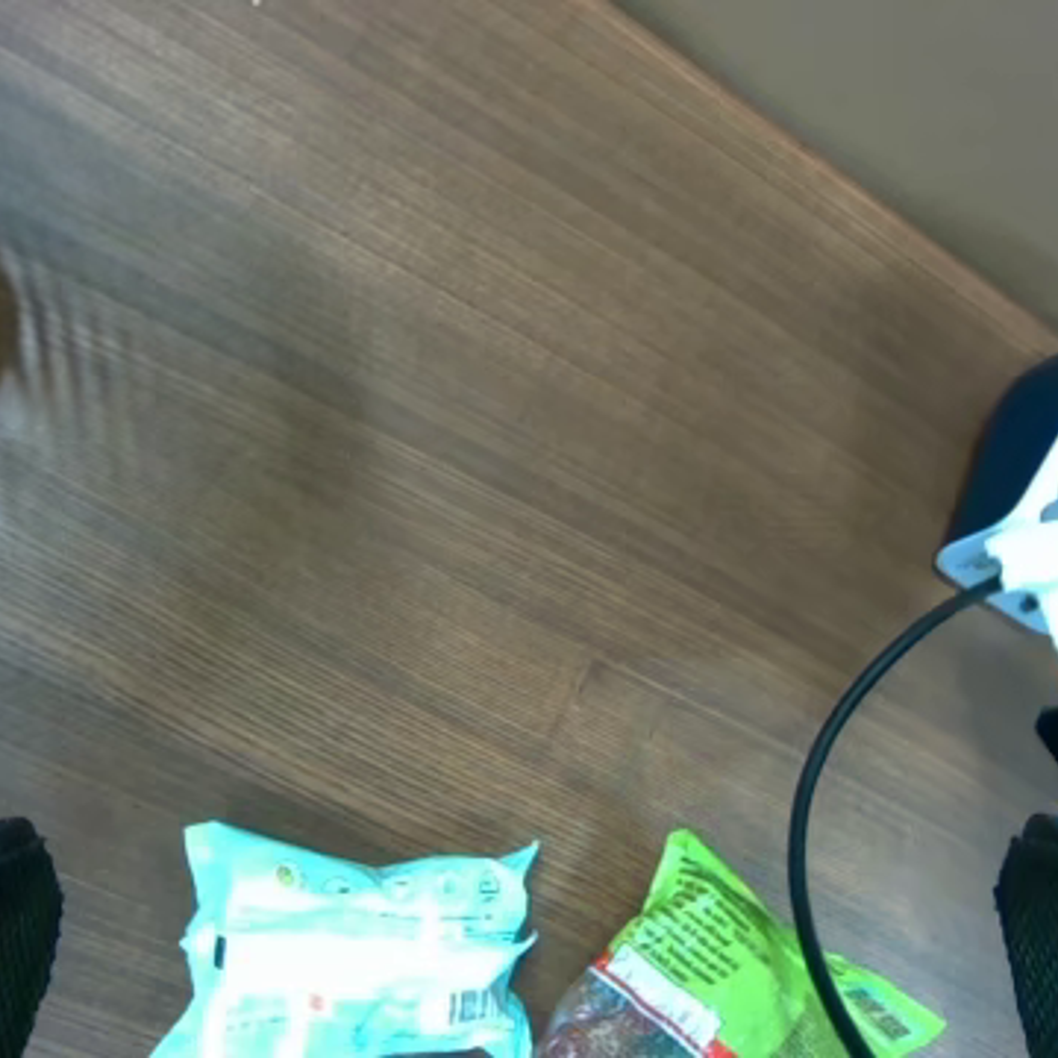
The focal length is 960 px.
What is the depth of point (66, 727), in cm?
32.7
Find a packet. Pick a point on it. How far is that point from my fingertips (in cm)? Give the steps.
Where the fingertips would meet: at (526, 869), depth ≈ 9.5 cm
Packet: at (351, 956), depth ≈ 31.2 cm
Forward = object depth - fingertip depth = 31.2 - 9.5 = 21.7 cm
Right of the fingertips ≈ -6.0 cm
Down from the fingertips ≈ 10.6 cm
Total distance = √(forward² + right² + down²) = √(21.7² + (-6.0)² + 10.6²) = 24.9 cm
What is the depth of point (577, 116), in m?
0.436
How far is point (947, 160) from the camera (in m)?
0.454
